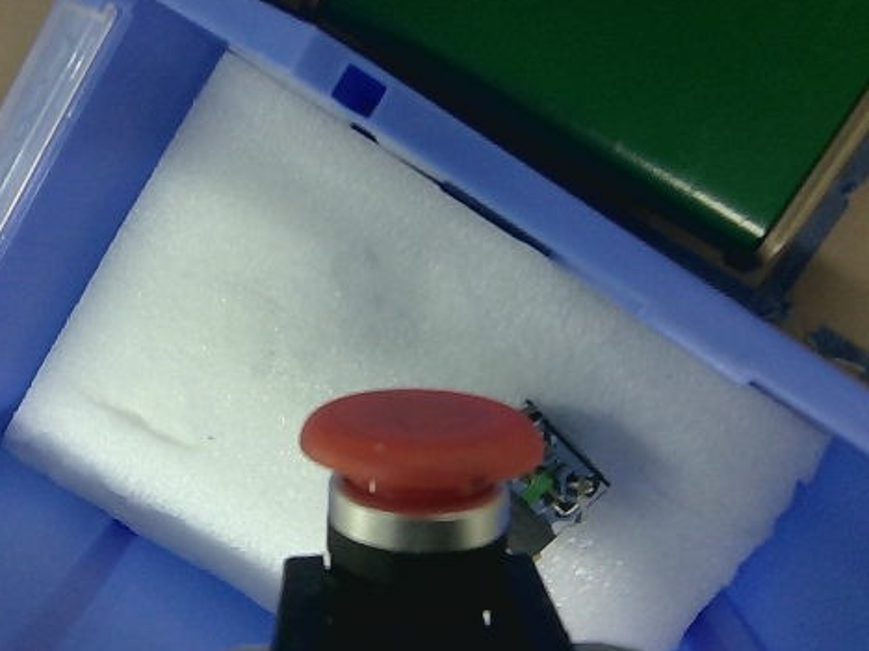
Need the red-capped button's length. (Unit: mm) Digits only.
42
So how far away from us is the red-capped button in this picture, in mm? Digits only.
144
